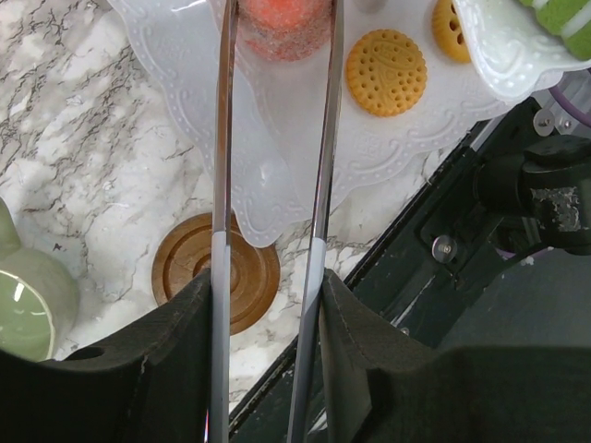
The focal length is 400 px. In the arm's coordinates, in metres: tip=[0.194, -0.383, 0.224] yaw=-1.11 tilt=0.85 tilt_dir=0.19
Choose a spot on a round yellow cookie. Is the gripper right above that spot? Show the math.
Round yellow cookie: at (386, 64)
Going straight down, the gripper lands at: (208, 233)
Error right in the image ≈ 0.083 m
Error up in the image ≈ 0.104 m
Image right, in the arm's axes = (cos(yaw), sin(yaw)) = (cos(-1.11), sin(-1.11)) = (0.445, -0.896)
Image up, in the arm's axes = (-sin(yaw), cos(yaw)) = (0.896, 0.445)
Move = error right × image right + error up × image up = 0.083 × (0.445, -0.896) + 0.104 × (0.896, 0.445) = (0.130, -0.028) m
Goal = tip + move = (0.194, -0.383) + (0.130, -0.028) = (0.324, -0.411) m
Distance to move = √(0.130² + (-0.028)²) = 0.133 m
Lined up (within 0.02 m)? 0.133 ≥ 0.02, so no
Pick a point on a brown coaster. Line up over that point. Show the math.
Brown coaster: at (182, 258)
Going straight down, the gripper lands at: (208, 233)
Error right in the image ≈ -0.021 m
Error up in the image ≈ -0.021 m
Image right, in the arm's axes = (cos(yaw), sin(yaw)) = (cos(-1.11), sin(-1.11)) = (0.445, -0.896)
Image up, in the arm's axes = (-sin(yaw), cos(yaw)) = (0.896, 0.445)
Move = error right × image right + error up × image up = -0.021 × (0.445, -0.896) + (-0.021) × (0.896, 0.445) = (-0.028, 0.009) m
Goal = tip + move = (0.194, -0.383) + (-0.028, 0.009) = (0.166, -0.374) m
Distance to move = √((-0.028)² + 0.009²) = 0.029 m
Lined up already (within 0.02 m)? 0.029 ≥ 0.02, so no
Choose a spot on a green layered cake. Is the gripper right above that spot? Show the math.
Green layered cake: at (590, 22)
Going straight down, the gripper lands at: (208, 233)
Error right in the image ≈ 0.061 m
Error up in the image ≈ 0.071 m
Image right, in the arm's axes = (cos(yaw), sin(yaw)) = (cos(-1.11), sin(-1.11)) = (0.445, -0.896)
Image up, in the arm's axes = (-sin(yaw), cos(yaw)) = (0.896, 0.445)
Move = error right × image right + error up × image up = 0.061 × (0.445, -0.896) + 0.071 × (0.896, 0.445) = (0.091, -0.023) m
Goal = tip + move = (0.194, -0.383) + (0.091, -0.023) = (0.285, -0.406) m
Distance to move = √(0.091² + (-0.023)²) = 0.094 m
Lined up (within 0.02 m)? 0.094 ≥ 0.02, so no
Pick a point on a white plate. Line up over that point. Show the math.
White plate: at (171, 25)
Going straight down, the gripper lands at: (208, 233)
Error right in the image ≈ -0.029 m
Error up in the image ≈ 0.165 m
Image right, in the arm's axes = (cos(yaw), sin(yaw)) = (cos(-1.11), sin(-1.11)) = (0.445, -0.896)
Image up, in the arm's axes = (-sin(yaw), cos(yaw)) = (0.896, 0.445)
Move = error right × image right + error up × image up = -0.029 × (0.445, -0.896) + 0.165 × (0.896, 0.445) = (0.135, 0.099) m
Goal = tip + move = (0.194, -0.383) + (0.135, 0.099) = (0.329, -0.284) m
Distance to move = √(0.135² + 0.099²) = 0.167 m
Lined up already (within 0.02 m)? 0.167 ≥ 0.02, so no
